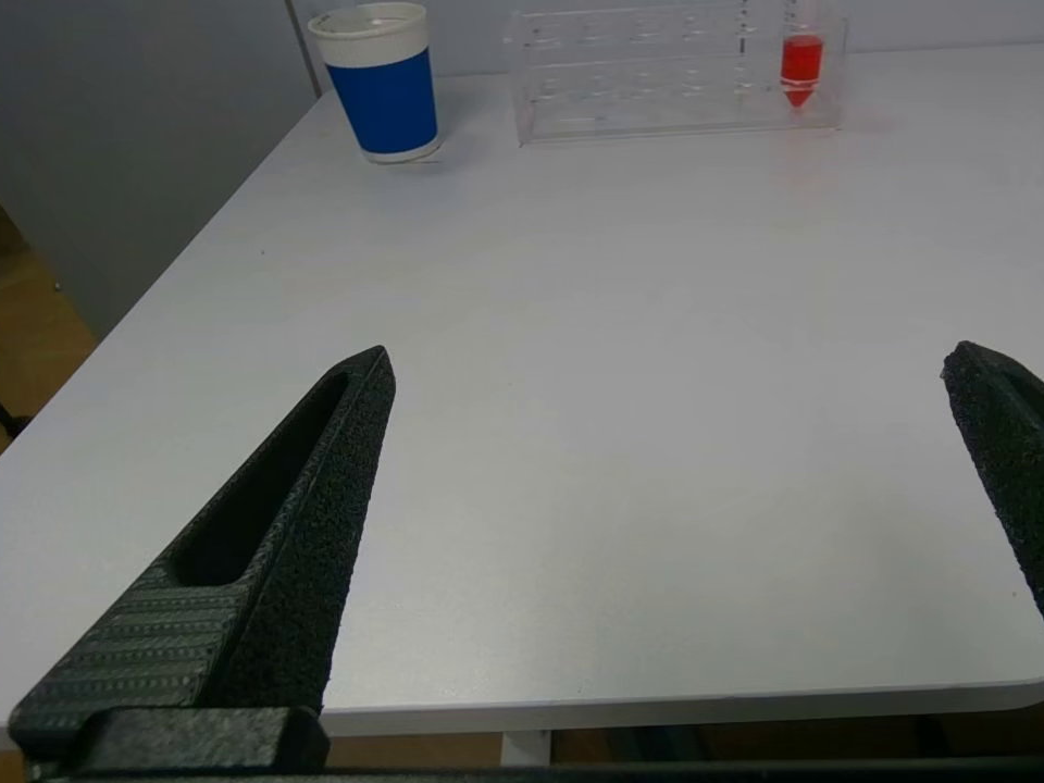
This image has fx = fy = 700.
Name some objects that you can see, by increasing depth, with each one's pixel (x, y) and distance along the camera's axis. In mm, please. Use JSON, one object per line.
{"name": "blue and white cup", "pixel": [375, 56], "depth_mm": 457}
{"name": "tube with red liquid", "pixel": [803, 49], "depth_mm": 484}
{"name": "clear test tube rack", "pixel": [711, 66], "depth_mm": 567}

